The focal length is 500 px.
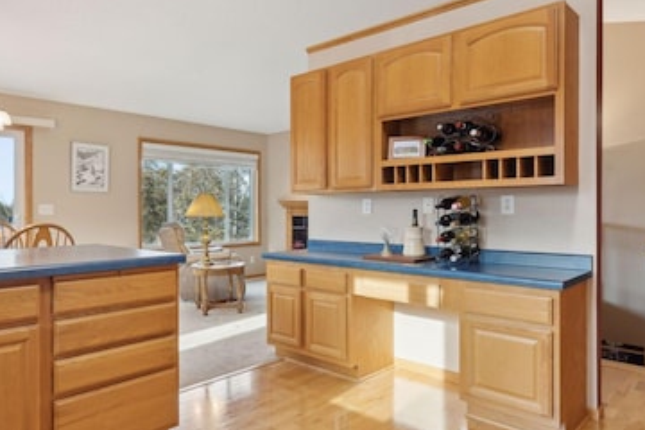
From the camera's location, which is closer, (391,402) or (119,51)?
(391,402)

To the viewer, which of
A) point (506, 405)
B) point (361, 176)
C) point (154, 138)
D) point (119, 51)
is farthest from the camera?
point (154, 138)

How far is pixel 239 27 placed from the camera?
403 cm

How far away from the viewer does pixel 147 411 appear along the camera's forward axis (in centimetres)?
218

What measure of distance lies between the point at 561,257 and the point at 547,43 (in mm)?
1155

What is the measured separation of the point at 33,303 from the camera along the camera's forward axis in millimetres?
1762

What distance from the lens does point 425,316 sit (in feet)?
11.6

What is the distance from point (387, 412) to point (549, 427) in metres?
0.78

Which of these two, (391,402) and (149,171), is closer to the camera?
(391,402)

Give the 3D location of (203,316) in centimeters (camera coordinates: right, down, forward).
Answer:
(-125, 104, 504)

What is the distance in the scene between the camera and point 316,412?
284 cm

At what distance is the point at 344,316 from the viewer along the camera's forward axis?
3.33 m

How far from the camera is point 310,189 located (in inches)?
150

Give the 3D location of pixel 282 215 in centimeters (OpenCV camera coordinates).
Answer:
(-72, 0, 820)

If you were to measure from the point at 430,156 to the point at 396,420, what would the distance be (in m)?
1.55

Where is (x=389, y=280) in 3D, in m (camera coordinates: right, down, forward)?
(0.38, 0.39, 3.12)

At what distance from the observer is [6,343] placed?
168 centimetres

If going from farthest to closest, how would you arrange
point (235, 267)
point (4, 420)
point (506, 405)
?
point (235, 267)
point (506, 405)
point (4, 420)

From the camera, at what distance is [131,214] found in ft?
20.4

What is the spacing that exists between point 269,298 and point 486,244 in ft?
5.02

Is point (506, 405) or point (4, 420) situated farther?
point (506, 405)

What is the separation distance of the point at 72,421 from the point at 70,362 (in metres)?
0.24

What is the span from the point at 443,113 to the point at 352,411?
76.6 inches
